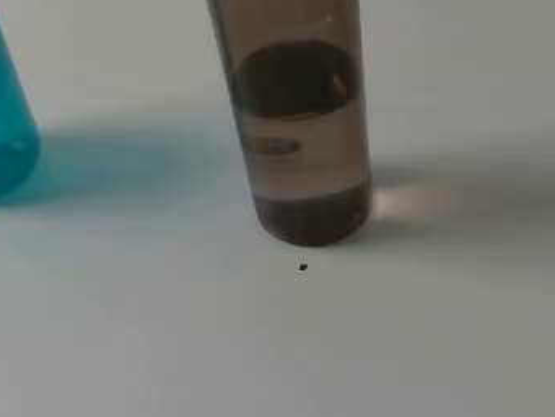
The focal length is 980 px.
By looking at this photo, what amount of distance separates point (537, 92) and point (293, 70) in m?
0.203

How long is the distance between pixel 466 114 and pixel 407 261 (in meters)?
0.119

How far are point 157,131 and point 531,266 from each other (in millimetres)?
239

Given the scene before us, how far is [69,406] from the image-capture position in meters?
0.452

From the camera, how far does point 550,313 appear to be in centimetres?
45.1

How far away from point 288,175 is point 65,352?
135 millimetres

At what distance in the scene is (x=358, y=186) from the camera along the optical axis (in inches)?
19.45

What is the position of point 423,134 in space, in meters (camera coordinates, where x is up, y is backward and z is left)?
(0.042, -0.557, -0.083)

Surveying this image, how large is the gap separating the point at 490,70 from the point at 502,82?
13 millimetres

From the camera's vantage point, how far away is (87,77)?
2.090 ft

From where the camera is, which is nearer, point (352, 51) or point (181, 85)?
point (352, 51)

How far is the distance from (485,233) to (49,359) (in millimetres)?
222

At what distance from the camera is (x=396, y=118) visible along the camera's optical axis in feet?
1.873

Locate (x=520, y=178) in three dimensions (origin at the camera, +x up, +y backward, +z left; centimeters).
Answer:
(1.6, -52.0, -13.0)

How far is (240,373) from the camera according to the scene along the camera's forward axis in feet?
1.480

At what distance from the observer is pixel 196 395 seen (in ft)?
1.464

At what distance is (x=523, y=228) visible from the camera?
1.618ft

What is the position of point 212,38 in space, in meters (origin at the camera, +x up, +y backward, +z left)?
(0.110, -0.652, 0.042)

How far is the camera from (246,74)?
1.411ft
